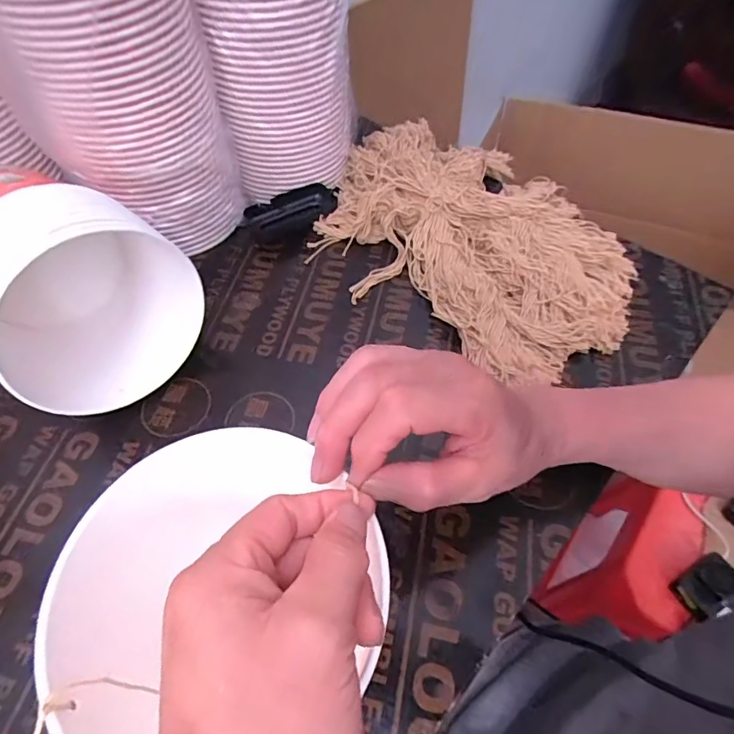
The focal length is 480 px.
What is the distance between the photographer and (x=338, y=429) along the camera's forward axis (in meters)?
0.251

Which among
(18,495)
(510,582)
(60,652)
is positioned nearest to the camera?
(60,652)

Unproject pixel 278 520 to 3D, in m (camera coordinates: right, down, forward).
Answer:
(-0.039, 0.067, 0.208)

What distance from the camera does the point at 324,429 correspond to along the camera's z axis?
25.4 cm

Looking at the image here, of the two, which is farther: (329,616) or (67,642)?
(67,642)

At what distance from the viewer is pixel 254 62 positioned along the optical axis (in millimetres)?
487

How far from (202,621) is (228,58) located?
51.9cm

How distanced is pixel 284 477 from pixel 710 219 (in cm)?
115.1

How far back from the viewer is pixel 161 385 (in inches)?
17.78

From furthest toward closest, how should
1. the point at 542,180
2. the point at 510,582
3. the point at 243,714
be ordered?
the point at 542,180, the point at 510,582, the point at 243,714

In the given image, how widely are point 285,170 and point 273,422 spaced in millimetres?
329

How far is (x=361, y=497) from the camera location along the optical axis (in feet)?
0.788

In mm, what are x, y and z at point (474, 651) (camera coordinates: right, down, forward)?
(74, 197, 330)

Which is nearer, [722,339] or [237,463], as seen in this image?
[237,463]

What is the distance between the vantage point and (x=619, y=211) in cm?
108.3

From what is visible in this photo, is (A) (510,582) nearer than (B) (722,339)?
Yes

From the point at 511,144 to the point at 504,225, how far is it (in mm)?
672

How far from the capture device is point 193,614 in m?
0.163

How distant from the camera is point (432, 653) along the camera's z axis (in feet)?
1.082

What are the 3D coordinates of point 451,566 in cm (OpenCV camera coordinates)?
(6.4, 15.2, 36.2)

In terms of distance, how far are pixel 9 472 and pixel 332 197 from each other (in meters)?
0.446

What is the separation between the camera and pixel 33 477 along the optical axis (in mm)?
412

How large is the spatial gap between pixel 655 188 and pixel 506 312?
791 mm
